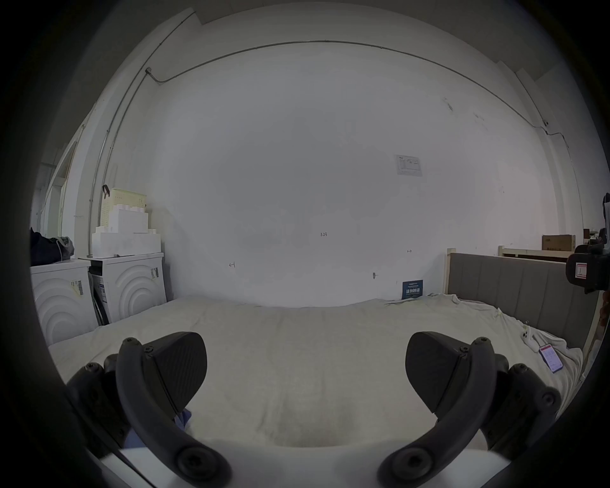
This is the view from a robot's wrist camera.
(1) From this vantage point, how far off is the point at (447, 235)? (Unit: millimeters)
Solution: I'd say 1105 mm.
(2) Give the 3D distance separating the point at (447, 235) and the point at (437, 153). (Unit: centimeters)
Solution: ~67.6 cm
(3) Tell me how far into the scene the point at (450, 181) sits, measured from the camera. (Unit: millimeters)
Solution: Looks like 1095 mm.
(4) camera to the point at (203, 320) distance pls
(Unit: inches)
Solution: The point at (203, 320) sits about 31.3 in away.
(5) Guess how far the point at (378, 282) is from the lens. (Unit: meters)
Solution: The camera is 1.141 m from the point at (378, 282).
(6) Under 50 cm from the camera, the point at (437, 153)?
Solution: No
